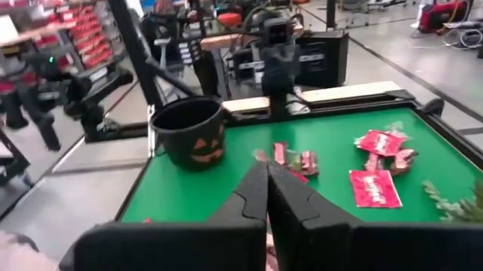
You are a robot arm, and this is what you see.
[request] A hand reaching in from which edge of the photo is more likely to knock the red packet @ [376, 195], right or left?
[reply] right
[request] For a close-range photo scan at the same distance, which of the red packet @ [376, 195] or the black bucket @ [190, 130] would take more shots to cover completely?
[reply] the black bucket
